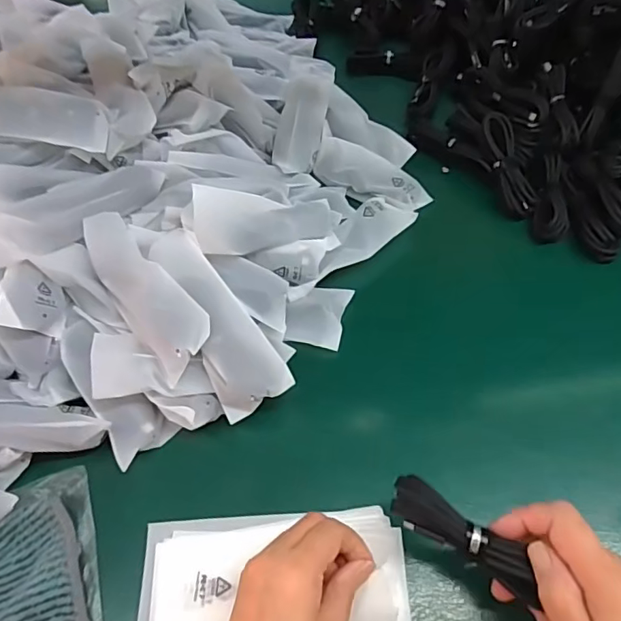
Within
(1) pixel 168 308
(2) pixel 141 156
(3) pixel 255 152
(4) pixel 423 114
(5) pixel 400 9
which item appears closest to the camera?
(1) pixel 168 308

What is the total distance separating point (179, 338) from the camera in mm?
380

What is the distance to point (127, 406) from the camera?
1.332ft

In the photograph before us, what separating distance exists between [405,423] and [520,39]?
45.2 cm

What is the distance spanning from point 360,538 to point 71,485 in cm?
22.9

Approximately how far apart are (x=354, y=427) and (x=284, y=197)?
0.211 metres

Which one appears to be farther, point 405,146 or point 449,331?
point 405,146

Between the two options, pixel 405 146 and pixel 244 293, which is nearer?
pixel 244 293

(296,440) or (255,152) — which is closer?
(296,440)

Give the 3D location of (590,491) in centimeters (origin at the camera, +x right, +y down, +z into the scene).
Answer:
(20.3, 13.2, 37.0)

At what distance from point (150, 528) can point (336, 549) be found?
14.8 centimetres

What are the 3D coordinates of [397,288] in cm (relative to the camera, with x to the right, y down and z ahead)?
(7.9, -2.0, 46.3)

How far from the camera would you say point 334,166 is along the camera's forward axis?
532 millimetres

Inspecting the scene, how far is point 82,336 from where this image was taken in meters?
0.422

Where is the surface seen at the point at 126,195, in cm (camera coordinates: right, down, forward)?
(-16.1, -10.0, 44.4)

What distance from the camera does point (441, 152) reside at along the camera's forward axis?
1.846 feet

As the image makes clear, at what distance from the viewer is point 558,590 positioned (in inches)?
10.23

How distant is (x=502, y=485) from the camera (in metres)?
0.389

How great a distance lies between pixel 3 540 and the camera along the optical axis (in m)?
0.371

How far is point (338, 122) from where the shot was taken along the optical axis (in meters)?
0.548

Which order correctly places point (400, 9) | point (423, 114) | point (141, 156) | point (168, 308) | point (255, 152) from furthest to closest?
point (400, 9) > point (423, 114) > point (255, 152) > point (141, 156) > point (168, 308)

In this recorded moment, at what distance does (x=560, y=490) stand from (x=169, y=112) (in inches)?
18.24

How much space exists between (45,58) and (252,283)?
301 mm
